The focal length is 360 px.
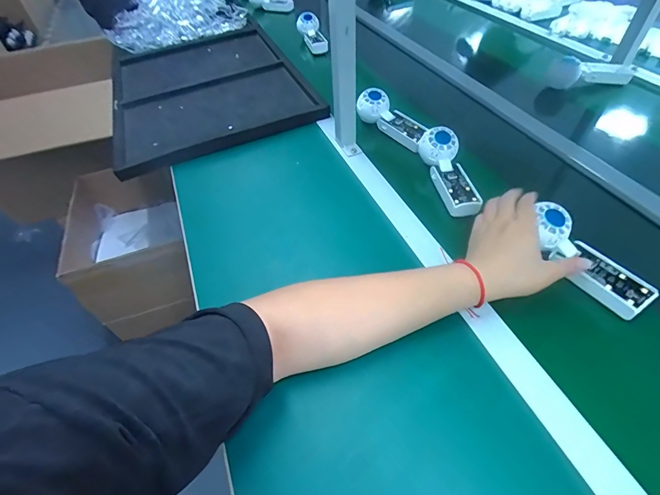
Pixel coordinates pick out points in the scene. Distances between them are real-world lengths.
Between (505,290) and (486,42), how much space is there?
1.55 meters

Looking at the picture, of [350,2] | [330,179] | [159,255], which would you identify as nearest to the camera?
[350,2]

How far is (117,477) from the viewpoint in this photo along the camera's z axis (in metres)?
0.20

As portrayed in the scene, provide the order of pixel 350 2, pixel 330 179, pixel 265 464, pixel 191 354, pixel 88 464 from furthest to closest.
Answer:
pixel 330 179 > pixel 350 2 > pixel 265 464 > pixel 191 354 > pixel 88 464

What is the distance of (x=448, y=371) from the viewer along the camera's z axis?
381mm

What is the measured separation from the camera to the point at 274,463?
1.205 feet

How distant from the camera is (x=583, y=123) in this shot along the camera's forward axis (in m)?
0.92

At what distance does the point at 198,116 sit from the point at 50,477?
75.3 centimetres

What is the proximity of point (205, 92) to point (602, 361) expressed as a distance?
952mm

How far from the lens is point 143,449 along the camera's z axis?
8.34 inches

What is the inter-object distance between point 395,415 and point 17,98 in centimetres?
131.3

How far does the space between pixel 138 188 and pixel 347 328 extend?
3.209 feet

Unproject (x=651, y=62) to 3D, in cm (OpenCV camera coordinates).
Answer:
(75.6, -43.6, 83.6)

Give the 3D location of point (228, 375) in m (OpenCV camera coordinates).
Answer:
(-0.084, 0.106, 0.295)

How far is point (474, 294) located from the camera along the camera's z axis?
39.0cm

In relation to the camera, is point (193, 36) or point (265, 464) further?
point (193, 36)

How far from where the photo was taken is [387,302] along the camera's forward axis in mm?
375

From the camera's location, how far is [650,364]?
0.52 metres

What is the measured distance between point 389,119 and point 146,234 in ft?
2.54

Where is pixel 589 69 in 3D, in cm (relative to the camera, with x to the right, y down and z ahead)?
(54.6, -37.6, 74.8)

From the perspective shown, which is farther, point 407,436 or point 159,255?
point 159,255

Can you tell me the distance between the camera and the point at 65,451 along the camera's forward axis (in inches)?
7.08

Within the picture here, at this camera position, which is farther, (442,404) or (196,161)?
(196,161)
